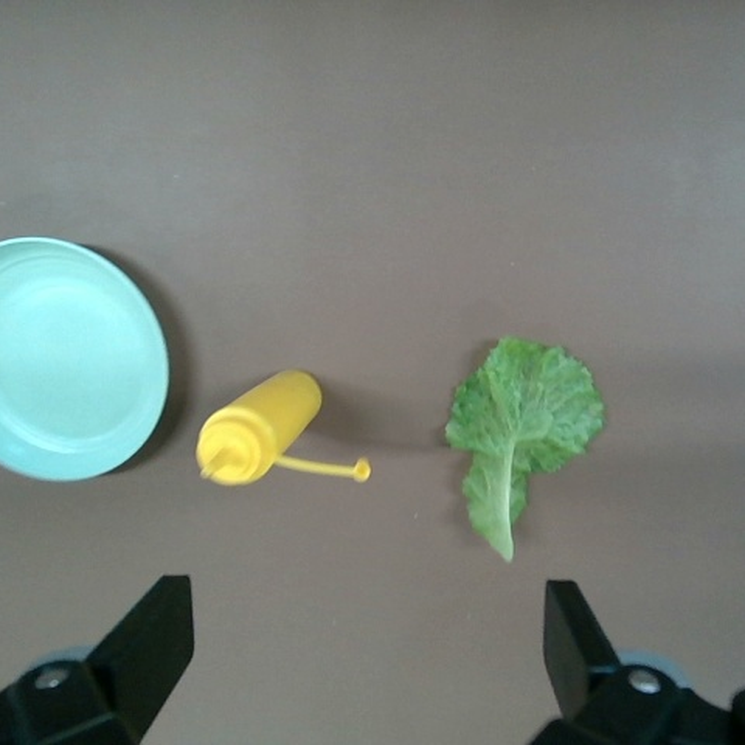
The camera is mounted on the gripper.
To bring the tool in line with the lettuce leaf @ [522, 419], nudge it right.
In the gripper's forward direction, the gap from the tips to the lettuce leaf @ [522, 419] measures 306 mm.
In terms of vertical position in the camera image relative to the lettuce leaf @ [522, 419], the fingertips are further down.
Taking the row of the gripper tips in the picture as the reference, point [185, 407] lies above it.
